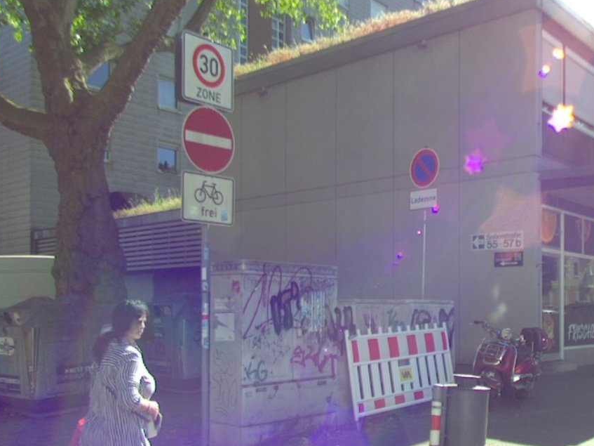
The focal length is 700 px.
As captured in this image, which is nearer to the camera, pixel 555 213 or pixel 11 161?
pixel 555 213

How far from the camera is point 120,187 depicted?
96.9 feet

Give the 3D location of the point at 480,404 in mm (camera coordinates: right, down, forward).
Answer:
(2382, 2279, 8734)

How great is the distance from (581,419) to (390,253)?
754 centimetres

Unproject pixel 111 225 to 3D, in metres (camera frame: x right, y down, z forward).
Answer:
(-3.97, 0.09, 15.60)

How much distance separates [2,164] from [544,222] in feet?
73.6

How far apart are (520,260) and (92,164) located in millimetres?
8978

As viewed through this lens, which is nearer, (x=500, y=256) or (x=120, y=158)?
(x=500, y=256)

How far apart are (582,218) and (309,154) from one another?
21.2 ft

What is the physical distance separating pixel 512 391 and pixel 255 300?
400cm

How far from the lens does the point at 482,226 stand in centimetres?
1361

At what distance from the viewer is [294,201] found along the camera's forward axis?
56.9ft

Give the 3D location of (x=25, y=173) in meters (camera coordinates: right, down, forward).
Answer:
(-9.97, -1.70, 27.18)

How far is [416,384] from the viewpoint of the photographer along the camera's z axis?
8522 millimetres

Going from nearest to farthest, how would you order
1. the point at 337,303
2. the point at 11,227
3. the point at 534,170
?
1. the point at 337,303
2. the point at 534,170
3. the point at 11,227

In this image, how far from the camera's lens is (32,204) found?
26935 mm

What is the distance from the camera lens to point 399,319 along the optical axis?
28.2ft

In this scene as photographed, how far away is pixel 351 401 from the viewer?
7.77 meters

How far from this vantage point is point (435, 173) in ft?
35.2

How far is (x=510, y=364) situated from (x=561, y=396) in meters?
1.83

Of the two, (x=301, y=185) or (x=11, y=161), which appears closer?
(x=301, y=185)

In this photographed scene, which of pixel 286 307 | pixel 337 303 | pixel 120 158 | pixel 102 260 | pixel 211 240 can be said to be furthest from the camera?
pixel 120 158

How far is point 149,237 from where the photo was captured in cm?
2314
